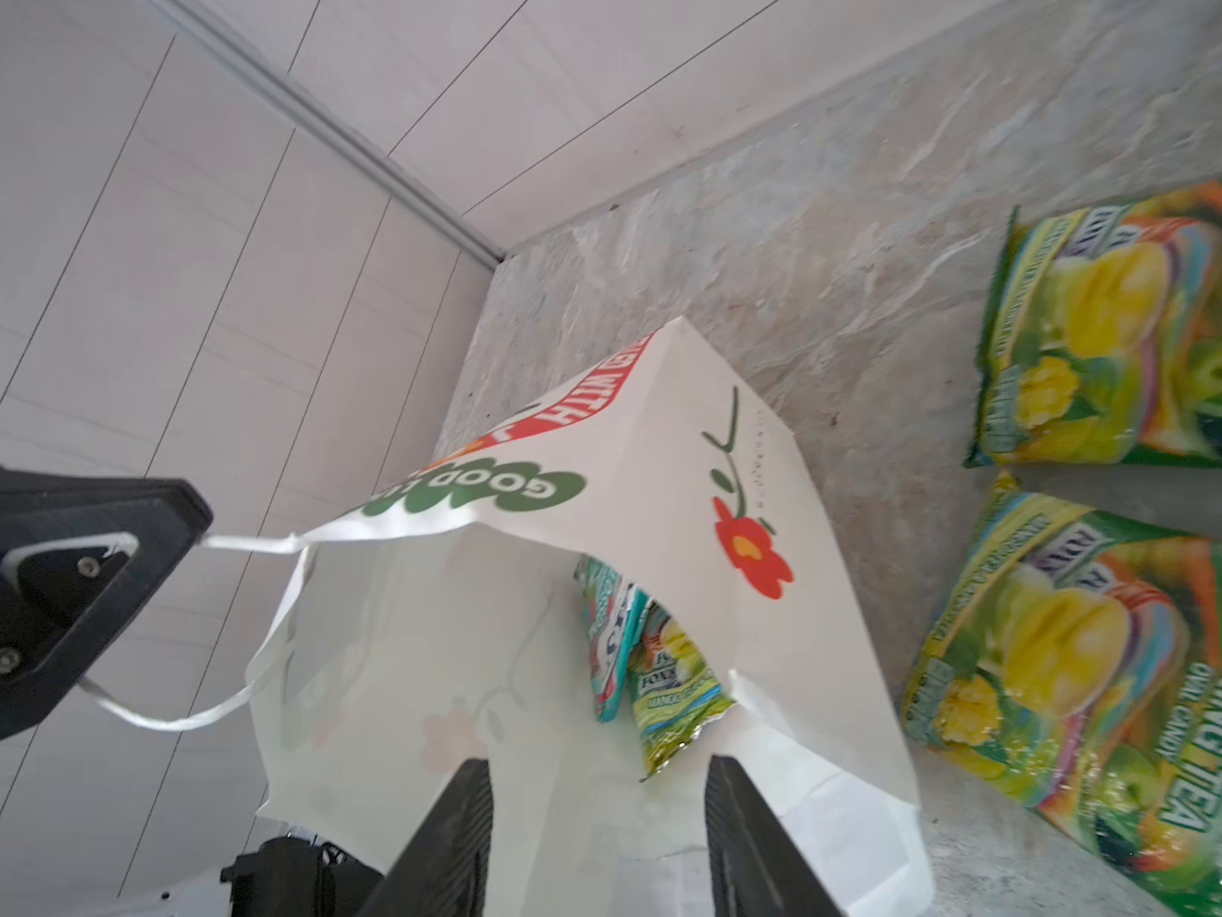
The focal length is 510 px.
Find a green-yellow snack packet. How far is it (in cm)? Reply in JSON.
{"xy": [1168, 341], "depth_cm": 21.5}
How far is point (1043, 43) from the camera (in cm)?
32.4
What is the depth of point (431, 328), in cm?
82.1
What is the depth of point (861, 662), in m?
0.174
